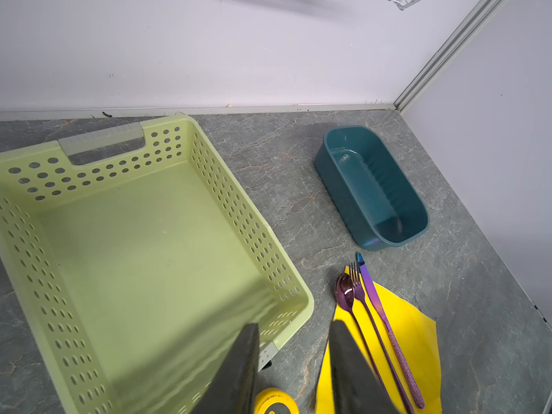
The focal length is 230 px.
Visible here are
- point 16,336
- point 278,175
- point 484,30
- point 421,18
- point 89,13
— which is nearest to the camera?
point 16,336

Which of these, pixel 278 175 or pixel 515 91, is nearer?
pixel 278 175

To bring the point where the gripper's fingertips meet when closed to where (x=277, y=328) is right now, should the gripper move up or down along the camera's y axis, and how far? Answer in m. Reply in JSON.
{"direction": "down", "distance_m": 0.077}

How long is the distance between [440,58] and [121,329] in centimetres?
91.5

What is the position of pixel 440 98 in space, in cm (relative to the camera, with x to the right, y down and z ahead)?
(50.1, -30.9, 67.1)

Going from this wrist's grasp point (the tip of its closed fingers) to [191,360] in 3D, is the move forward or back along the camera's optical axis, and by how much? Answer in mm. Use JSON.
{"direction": "forward", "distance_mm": 182}

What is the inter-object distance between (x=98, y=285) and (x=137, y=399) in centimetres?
12.1

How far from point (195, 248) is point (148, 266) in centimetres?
5.8

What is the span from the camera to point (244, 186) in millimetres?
409

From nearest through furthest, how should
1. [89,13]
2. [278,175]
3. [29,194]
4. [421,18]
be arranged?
1. [29,194]
2. [89,13]
3. [278,175]
4. [421,18]

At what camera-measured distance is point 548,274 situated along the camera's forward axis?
0.536 meters

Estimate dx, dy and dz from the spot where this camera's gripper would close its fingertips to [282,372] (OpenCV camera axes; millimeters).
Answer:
(4, 149, 207)

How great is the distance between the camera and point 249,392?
3.05 inches

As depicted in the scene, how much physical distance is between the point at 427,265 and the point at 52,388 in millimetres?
577

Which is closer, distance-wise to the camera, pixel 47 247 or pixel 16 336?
pixel 16 336

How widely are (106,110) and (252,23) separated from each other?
27.9 centimetres

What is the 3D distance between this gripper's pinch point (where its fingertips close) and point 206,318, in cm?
23.9

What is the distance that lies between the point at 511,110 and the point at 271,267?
703 mm

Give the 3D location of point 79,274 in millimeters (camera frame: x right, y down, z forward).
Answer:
(-223, 71, 281)

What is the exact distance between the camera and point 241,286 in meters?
0.329

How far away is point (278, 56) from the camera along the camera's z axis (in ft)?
1.496

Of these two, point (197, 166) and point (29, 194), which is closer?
point (29, 194)

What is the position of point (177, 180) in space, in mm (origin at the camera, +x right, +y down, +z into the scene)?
(-150, -38, 369)

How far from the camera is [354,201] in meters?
0.389

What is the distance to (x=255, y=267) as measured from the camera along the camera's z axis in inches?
13.62

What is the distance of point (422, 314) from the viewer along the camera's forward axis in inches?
16.11

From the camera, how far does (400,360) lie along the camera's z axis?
13.91 inches
